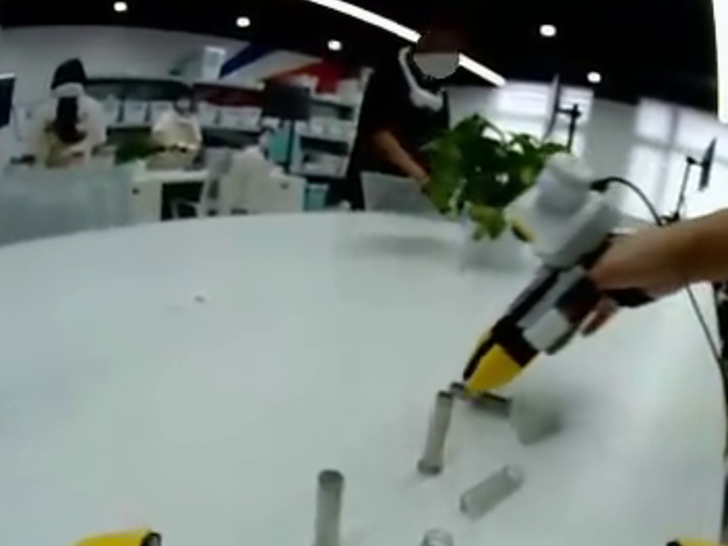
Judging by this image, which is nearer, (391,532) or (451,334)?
(391,532)

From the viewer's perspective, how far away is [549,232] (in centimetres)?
30.8

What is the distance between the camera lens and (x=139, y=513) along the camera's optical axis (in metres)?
0.195

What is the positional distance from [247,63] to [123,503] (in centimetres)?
544.2

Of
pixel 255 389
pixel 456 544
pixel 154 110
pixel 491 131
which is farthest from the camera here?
pixel 154 110

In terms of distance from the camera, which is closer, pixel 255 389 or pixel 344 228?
pixel 255 389

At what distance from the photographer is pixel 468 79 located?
16.535 ft

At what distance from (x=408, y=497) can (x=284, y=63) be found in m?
5.582

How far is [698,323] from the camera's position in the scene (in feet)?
2.423

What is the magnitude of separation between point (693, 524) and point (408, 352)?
12.42 inches

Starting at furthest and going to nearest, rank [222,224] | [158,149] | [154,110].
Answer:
[154,110] > [158,149] > [222,224]

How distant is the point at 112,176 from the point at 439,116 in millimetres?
1102

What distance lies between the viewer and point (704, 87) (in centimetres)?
327.1

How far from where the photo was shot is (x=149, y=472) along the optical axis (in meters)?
0.229

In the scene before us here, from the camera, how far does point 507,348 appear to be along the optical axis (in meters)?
0.322

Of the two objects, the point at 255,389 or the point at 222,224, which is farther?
the point at 222,224

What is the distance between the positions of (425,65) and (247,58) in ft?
13.744

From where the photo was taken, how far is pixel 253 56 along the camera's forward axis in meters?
4.776

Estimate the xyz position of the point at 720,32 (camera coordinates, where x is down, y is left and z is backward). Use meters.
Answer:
(-1.996, -2.523, -2.104)

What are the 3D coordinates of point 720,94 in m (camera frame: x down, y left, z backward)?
(-2.025, -3.452, -3.078)

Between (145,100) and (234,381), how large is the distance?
191.80 inches

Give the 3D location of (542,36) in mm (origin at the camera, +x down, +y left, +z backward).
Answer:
(-2695, -1827, -4041)

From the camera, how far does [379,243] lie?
1.025 metres
